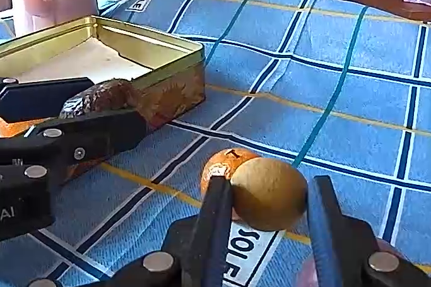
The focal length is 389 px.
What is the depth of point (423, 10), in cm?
216.0
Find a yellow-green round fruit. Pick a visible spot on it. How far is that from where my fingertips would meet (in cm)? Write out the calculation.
Where the fingertips would meet: pixel (268, 194), depth ~ 12.9 cm
Yellow-green round fruit: pixel (269, 194), depth ~ 12.0 cm
Forward = object depth - fingertip depth = 12.0 - 12.9 = -0.9 cm
Right of the fingertips ~ 0.0 cm
Down from the fingertips ~ -0.3 cm
Total distance = sqrt(forward**2 + right**2 + down**2) = sqrt((-0.9)**2 + 0.0**2 + (-0.3)**2) = 0.9 cm
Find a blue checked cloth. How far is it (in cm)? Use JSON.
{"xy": [419, 108], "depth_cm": 35.9}
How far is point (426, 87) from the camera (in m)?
0.38
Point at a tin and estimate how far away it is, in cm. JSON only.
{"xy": [161, 48], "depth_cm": 39.7}
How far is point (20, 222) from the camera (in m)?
0.09
